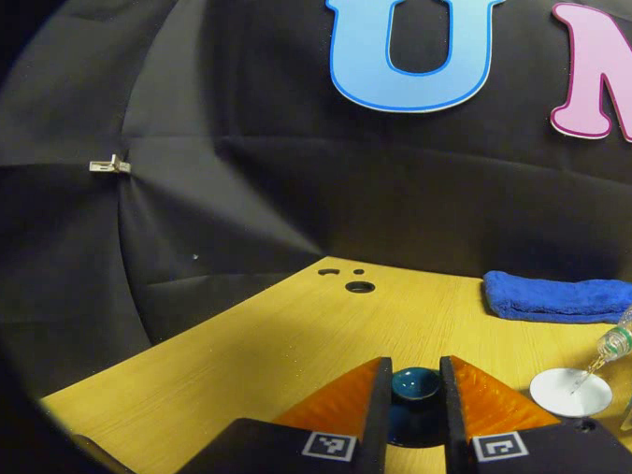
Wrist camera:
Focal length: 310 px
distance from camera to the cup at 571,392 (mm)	147
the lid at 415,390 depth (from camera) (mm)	112
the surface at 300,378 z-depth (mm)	269
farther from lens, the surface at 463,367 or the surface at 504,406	surface at 463,367
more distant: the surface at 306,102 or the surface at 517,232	surface at 306,102
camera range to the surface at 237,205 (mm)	657
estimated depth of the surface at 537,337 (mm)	295
